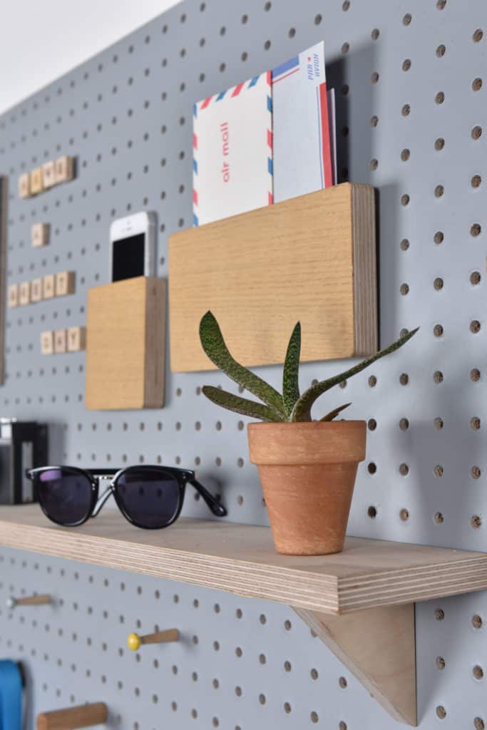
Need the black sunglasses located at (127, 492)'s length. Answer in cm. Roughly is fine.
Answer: Best guess, 16 cm.
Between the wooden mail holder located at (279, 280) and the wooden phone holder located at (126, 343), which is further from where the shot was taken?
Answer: The wooden phone holder is more distant.
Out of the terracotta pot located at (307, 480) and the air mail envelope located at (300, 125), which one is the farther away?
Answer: The air mail envelope lies farther out.
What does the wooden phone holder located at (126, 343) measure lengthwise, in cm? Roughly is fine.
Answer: That's around 13 cm.
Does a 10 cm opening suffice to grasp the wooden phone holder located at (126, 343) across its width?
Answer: Yes.
